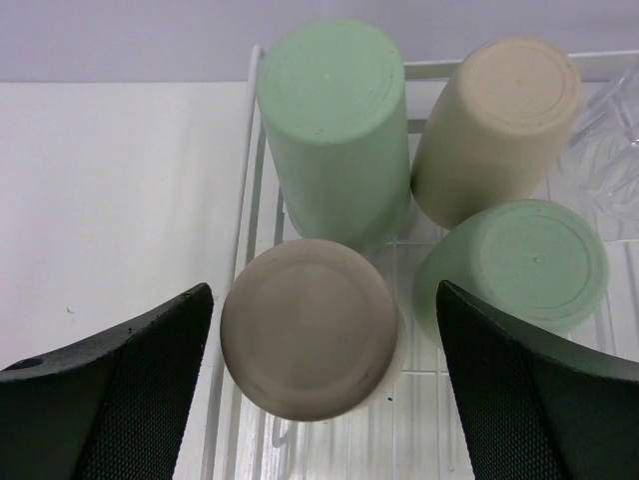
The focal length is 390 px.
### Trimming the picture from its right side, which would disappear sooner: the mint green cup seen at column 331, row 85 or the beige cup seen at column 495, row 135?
the beige cup

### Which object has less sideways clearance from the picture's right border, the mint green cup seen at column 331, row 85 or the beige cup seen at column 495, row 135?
the beige cup

